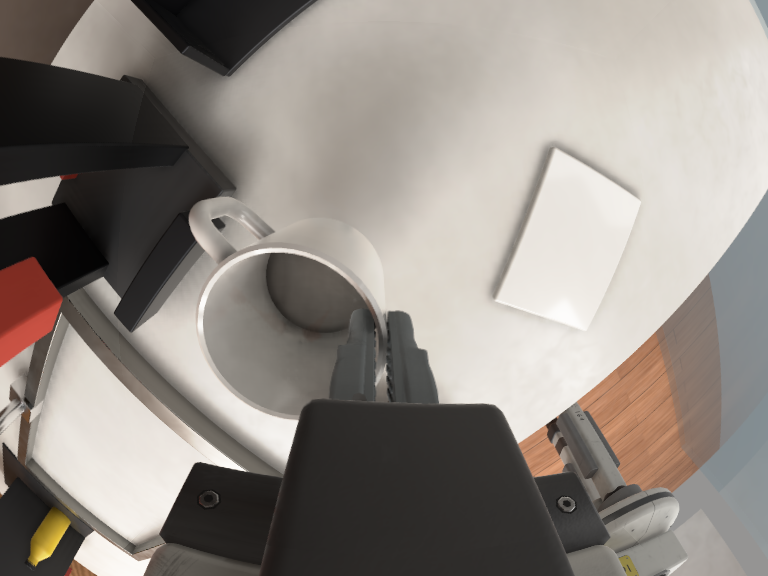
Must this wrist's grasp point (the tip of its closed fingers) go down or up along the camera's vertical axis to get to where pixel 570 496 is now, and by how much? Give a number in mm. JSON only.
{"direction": "down", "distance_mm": 23}

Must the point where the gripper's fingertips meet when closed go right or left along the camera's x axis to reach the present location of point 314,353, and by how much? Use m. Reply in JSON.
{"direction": "left", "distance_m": 0.043}

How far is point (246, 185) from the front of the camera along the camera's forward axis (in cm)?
26.4

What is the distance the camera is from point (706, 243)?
290 mm

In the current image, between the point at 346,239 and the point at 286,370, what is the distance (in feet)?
0.276

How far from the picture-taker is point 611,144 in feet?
0.837

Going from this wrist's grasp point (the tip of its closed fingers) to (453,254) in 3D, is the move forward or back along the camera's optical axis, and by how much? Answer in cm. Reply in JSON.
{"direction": "forward", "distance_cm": 12.2}

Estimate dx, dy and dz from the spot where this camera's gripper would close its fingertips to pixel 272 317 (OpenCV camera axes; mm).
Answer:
(-74, 2, 55)

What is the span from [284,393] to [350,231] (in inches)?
3.94

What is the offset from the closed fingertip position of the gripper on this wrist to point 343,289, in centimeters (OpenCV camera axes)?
(-2.6, -1.7, 6.2)

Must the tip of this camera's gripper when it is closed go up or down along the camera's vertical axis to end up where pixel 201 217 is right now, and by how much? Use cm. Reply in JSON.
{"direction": "up", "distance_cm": 5.1}

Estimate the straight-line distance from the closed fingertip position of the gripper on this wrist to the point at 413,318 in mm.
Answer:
144

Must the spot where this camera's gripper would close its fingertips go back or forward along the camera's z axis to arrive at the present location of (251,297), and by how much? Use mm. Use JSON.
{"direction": "forward", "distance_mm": 34}

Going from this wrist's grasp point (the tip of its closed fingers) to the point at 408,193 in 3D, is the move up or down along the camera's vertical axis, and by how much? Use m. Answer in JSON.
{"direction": "up", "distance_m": 0.096}

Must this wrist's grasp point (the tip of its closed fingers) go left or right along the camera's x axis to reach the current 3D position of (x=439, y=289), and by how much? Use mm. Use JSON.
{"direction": "right", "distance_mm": 51}

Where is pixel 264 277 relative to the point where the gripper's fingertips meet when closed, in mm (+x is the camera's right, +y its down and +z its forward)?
(-80, -26, 56)

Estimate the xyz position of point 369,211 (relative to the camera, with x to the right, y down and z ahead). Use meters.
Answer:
(-0.012, -0.063, 0.275)

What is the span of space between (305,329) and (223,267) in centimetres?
11.6

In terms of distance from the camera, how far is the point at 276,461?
37.1 cm

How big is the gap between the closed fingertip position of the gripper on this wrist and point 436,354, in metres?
0.170
